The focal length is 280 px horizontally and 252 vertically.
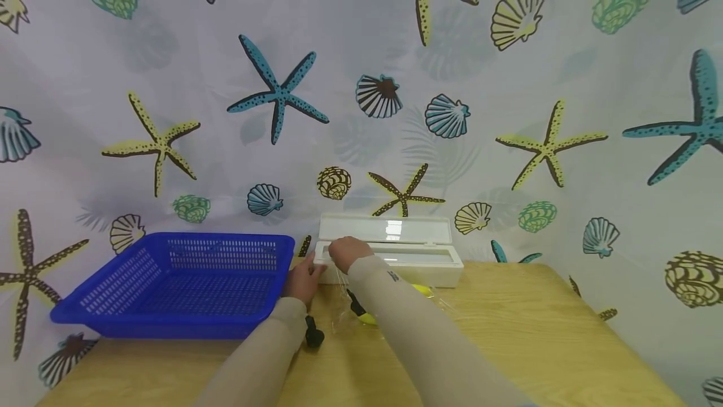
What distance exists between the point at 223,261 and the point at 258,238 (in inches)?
3.96

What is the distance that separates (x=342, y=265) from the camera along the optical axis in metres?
0.527

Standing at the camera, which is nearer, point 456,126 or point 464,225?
point 456,126

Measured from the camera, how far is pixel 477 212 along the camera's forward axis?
0.726 m

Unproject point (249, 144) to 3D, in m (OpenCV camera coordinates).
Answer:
(-0.238, -0.141, 0.613)

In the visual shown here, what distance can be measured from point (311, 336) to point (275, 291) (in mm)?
109

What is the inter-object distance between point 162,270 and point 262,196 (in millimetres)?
296

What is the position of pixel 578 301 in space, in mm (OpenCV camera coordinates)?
(492, 246, 638)

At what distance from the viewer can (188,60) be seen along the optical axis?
20.61 inches

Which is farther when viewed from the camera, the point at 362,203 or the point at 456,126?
the point at 362,203

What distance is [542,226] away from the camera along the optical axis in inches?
27.93

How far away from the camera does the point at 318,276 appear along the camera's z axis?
596 millimetres

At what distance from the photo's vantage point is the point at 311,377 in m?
0.483

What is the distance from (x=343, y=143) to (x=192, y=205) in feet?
1.319

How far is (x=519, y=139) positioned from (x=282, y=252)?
1.914ft

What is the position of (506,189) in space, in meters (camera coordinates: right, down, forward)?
(0.350, -0.036, 0.678)

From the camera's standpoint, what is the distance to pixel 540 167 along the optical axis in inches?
25.15

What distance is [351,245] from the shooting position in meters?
0.561

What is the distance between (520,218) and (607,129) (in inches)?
10.59

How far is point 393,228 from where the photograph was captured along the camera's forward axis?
208.4 cm
